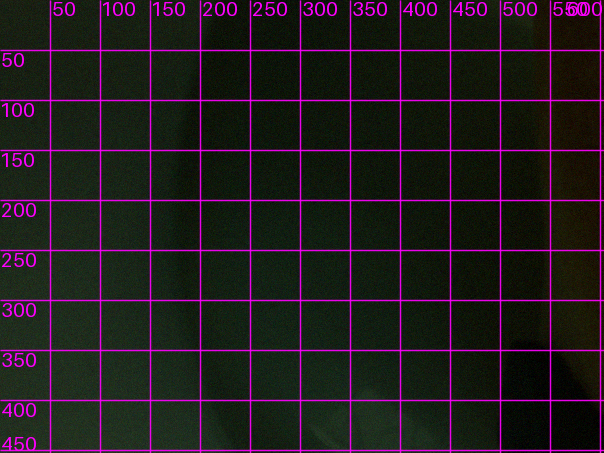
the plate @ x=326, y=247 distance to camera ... 16.0 cm
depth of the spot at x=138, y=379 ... 14.9 cm
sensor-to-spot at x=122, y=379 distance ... 14.8 cm
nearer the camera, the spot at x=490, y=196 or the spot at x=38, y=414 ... the spot at x=38, y=414
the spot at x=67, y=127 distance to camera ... 13.6 cm
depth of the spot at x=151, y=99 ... 14.1 cm
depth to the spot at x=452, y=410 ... 17.6 cm
